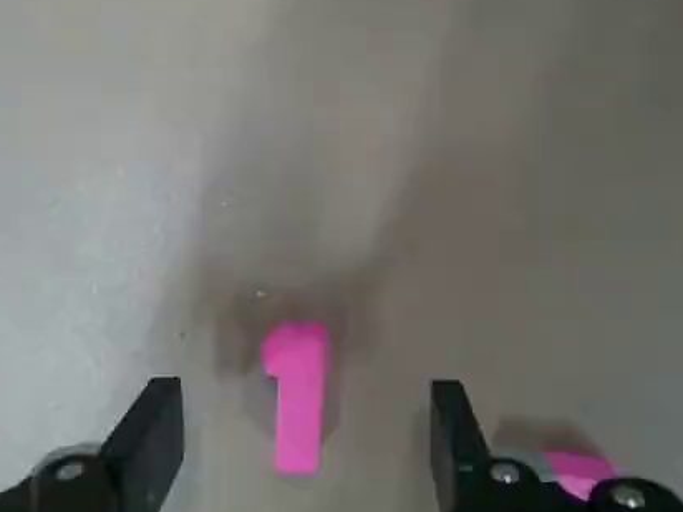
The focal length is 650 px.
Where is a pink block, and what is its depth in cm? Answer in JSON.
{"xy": [297, 345], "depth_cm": 16.3}
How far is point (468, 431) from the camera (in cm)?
11.8
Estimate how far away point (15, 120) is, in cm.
16.7
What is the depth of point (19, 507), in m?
0.10
